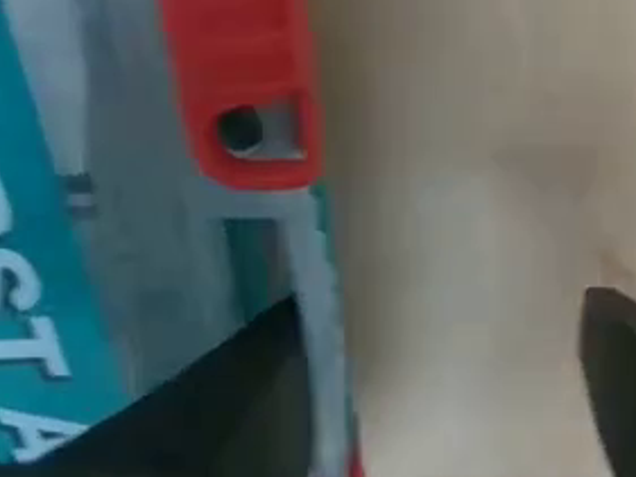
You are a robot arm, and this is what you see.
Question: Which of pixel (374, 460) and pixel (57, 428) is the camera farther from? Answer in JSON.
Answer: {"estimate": "pixel (374, 460)"}

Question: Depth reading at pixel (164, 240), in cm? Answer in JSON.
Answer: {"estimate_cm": 9.4}

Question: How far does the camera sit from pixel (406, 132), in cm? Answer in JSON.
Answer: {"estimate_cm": 11.1}

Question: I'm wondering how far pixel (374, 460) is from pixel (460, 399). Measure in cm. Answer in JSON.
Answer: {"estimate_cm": 2.5}

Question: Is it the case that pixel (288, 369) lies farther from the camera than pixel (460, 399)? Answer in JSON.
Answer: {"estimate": false}

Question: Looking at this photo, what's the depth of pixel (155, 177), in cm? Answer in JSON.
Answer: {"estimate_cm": 9.1}

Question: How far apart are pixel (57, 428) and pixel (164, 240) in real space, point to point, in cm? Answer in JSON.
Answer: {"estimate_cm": 3.6}

